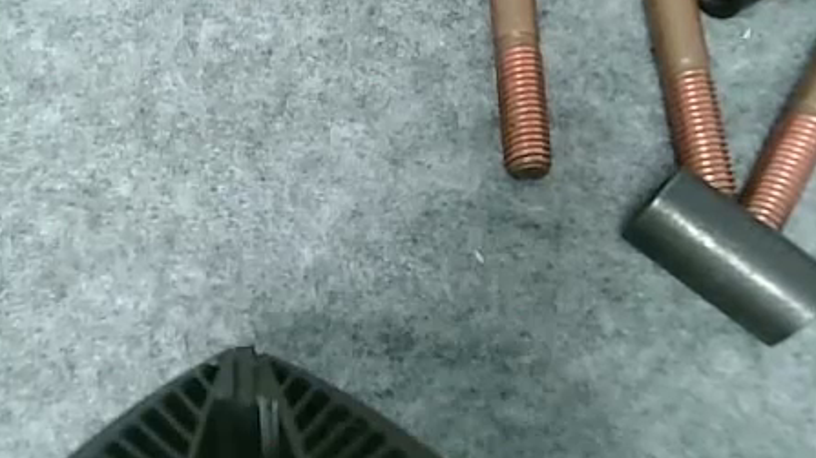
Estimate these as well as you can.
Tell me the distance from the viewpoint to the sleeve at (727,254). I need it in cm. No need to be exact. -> The camera is 15 centimetres from the sleeve at (727,254).
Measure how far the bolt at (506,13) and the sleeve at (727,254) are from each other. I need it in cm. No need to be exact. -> About 7 centimetres, straight-line.
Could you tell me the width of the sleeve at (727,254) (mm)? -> It measures about 17 millimetres.
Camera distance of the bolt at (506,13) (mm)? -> Around 176 millimetres.
